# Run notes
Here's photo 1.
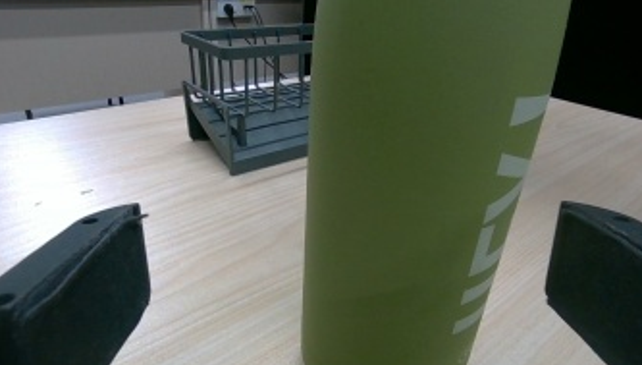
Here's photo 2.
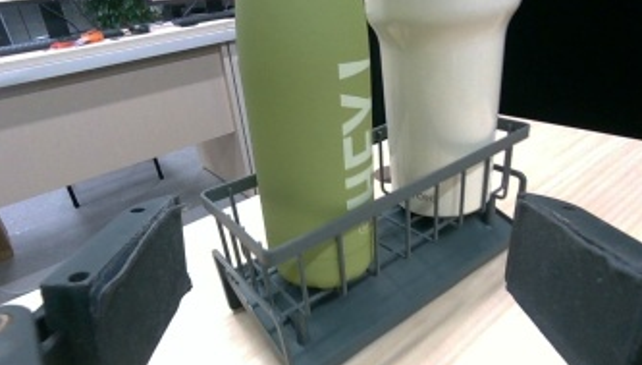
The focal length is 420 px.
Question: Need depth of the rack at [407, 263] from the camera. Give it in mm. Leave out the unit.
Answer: 320

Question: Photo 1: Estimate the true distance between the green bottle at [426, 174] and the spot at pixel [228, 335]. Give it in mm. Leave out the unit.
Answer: 138

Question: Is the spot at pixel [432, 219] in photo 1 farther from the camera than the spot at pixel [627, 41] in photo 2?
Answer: no

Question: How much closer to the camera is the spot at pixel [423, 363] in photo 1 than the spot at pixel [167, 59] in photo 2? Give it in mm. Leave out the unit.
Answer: 1306

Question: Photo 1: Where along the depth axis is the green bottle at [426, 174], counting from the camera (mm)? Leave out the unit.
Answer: 108

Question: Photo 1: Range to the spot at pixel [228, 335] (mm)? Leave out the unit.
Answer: 199

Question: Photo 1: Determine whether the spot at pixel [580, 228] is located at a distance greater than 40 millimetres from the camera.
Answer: yes

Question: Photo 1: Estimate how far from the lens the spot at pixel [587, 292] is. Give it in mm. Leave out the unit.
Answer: 83

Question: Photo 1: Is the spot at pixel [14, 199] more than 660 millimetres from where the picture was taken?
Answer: no

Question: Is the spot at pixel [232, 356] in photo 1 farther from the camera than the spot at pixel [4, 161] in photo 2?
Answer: no

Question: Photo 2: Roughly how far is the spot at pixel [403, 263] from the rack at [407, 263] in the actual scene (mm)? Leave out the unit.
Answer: 3

